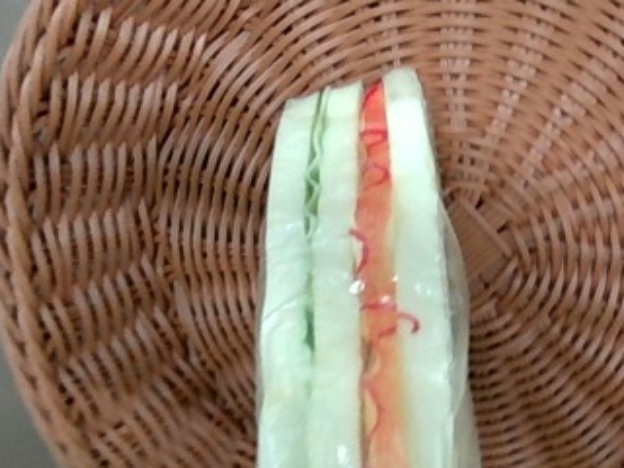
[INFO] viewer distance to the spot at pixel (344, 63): 0.260 m.
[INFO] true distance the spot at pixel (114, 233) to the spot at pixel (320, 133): 0.097 m.
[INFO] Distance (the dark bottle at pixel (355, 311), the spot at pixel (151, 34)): No dark bottle in this image.
